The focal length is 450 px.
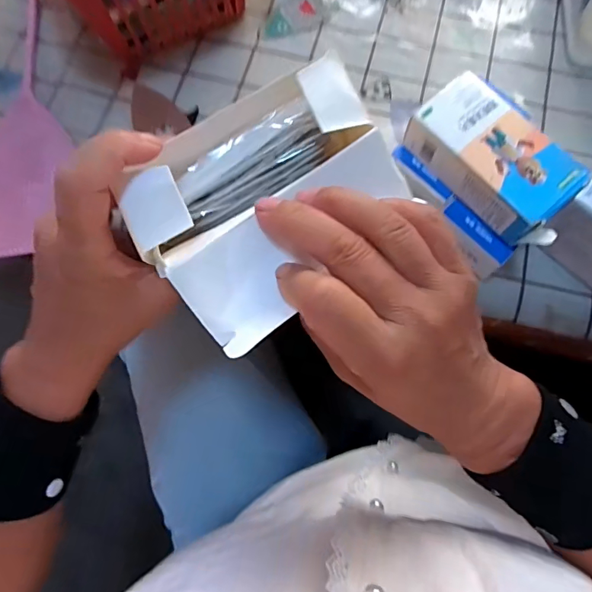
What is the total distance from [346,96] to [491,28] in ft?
0.926

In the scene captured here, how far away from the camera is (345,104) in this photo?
19.5 cm

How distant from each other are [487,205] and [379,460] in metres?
0.196

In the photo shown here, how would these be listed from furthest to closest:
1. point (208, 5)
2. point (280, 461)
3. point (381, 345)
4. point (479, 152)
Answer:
point (280, 461), point (208, 5), point (479, 152), point (381, 345)

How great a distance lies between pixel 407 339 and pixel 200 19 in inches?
13.80

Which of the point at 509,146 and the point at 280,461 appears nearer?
the point at 509,146

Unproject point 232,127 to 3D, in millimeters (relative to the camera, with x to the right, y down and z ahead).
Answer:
(-29, -79, 210)

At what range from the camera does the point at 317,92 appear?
190mm

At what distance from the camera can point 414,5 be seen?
396 millimetres

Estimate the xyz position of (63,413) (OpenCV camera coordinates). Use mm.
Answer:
(-118, 60, 244)

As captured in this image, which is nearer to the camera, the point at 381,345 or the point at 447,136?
the point at 381,345

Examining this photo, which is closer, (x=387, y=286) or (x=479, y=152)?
(x=387, y=286)

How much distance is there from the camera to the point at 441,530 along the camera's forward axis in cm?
22.6

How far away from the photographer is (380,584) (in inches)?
7.74

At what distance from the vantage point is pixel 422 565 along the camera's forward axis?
20.6cm

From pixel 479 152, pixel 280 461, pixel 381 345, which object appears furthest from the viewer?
pixel 280 461

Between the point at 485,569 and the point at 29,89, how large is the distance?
47.3 cm

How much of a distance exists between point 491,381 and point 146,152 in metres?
0.184

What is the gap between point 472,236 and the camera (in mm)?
299

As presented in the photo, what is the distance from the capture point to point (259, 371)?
428mm

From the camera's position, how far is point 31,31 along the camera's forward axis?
1.338ft

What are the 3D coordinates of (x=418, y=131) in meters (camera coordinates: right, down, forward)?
(0.083, -0.110, 0.291)

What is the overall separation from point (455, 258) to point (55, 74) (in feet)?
1.279
